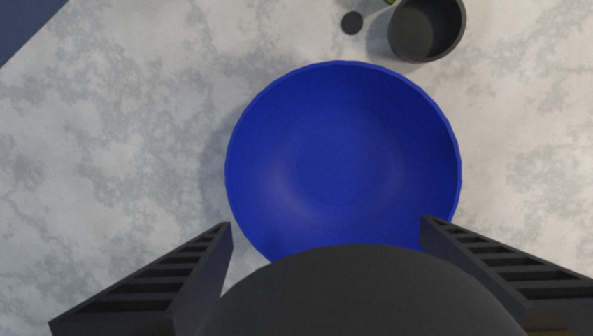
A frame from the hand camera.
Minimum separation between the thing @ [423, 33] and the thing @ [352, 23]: 2.1 centimetres
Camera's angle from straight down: 17°
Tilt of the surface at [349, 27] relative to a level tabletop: 0°
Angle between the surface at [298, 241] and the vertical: 38°
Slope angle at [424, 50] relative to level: 0°
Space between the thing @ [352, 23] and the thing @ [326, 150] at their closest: 4.8 centimetres
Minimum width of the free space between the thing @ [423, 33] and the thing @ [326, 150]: 2.7 centimetres
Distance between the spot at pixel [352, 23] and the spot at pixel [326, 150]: 11.2 centimetres
